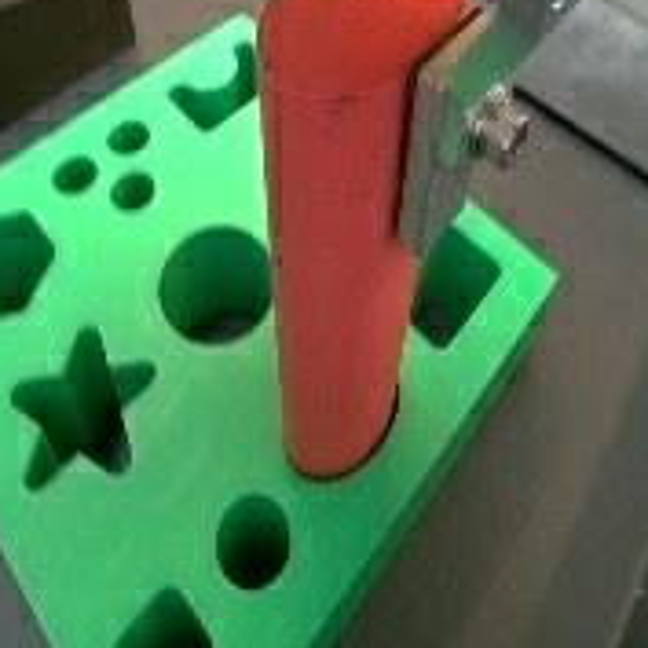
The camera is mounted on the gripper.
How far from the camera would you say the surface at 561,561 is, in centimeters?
25.6 cm
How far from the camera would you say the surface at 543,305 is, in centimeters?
26.7 cm
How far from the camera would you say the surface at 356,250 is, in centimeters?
13.5 cm
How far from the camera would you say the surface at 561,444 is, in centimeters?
28.2 cm
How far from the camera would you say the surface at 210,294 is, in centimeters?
29.5 cm
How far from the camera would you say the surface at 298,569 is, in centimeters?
20.1 cm
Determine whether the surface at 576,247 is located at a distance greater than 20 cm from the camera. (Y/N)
Y
